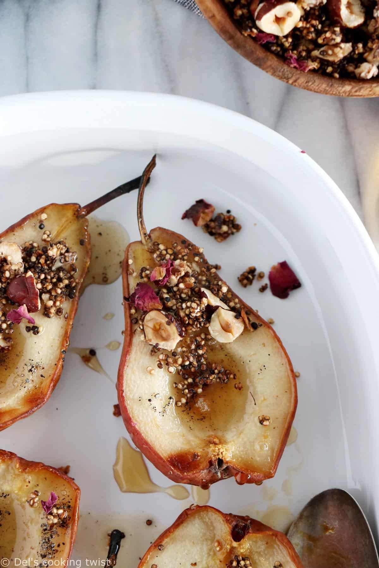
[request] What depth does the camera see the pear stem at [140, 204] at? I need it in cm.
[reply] The pear stem at [140, 204] sits about 30.8 cm away.
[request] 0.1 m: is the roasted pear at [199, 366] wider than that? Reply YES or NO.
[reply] NO
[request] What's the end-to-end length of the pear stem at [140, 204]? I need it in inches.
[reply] I'd put the pear stem at [140, 204] at 1.5 in.
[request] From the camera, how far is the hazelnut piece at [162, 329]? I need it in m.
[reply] Close to 0.284 m.
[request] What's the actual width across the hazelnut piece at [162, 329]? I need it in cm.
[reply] Looks like 1.3 cm.
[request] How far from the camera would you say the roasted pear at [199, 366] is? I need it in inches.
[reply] Looks like 11.7 in.
